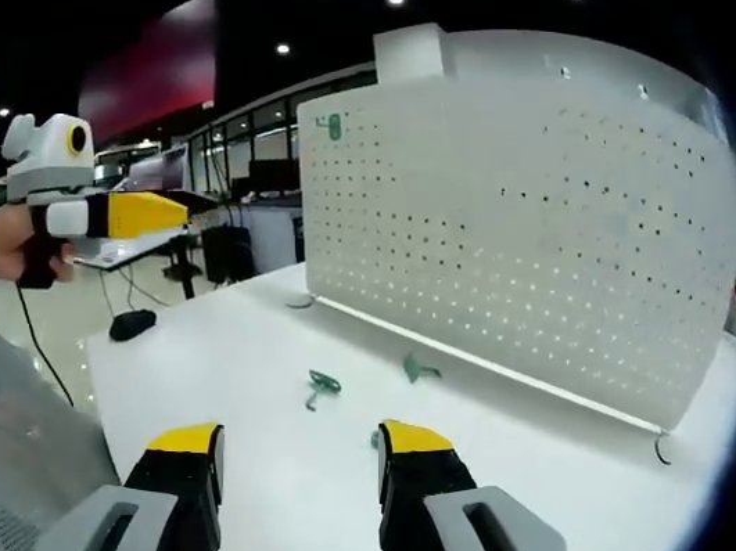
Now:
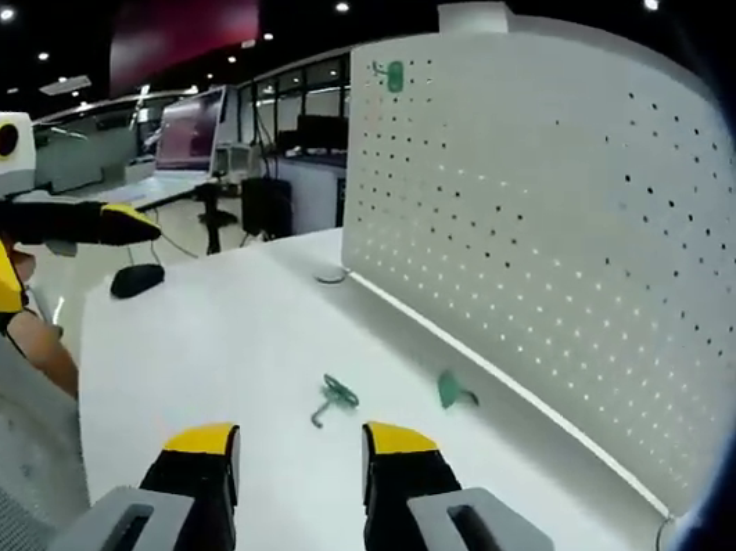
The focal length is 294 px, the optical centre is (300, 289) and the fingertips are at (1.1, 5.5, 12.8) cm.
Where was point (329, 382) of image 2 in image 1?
[314, 376]
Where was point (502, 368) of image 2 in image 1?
[466, 350]
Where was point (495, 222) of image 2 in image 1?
[441, 234]
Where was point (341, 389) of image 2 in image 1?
[326, 379]
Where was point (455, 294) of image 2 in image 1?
[419, 300]
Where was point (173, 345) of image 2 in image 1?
[177, 371]
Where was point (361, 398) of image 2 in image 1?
[342, 383]
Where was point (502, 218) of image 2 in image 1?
[447, 230]
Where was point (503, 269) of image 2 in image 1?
[453, 270]
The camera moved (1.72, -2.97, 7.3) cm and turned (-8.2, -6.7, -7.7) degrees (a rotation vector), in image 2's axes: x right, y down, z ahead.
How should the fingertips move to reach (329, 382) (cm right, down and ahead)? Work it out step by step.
Match in image 1: (314, 376)
Lens distortion: small
With the camera's turn undone = (314, 376) rotated by (8.2, 6.7, 7.7) degrees = (339, 336)
Parallax in y = 336 − 382 = -46 px
Pixels from centre = 336 − 289 = 47 px
Depth = (focal length × move down − pixels from centre × move ahead) / parallax = (294 × (-2.97) − 47 × 7.3) / (-46) = (-873.18 − 343.1) / (-46) = -1216.28 / (-46) = 26.4 cm
Right of the camera ≈ 2.7 cm
Down from the camera ≈ 8.8 cm
Offset = (right, down, depth) − fingertips = (2.7, 8.8, 26.4) − (1.1, 5.5, 12.8) = (1.6, 3.3, 13.6) cm
Would the fingertips close on that exact spot? no
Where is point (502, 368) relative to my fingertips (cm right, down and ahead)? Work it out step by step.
Match in image 1: (466, 350)
Lens distortion: too large to triangulate
Depth ≈ 27.1 cm
Right of the camera ≈ 23.4 cm
Down from the camera ≈ 9.2 cm
Offset = (right, down, depth) − fingertips = (23.4, 9.2, 27.1) − (1.1, 5.5, 12.8) = (22.3, 3.7, 14.3) cm
Would the fingertips close on that exact spot? no
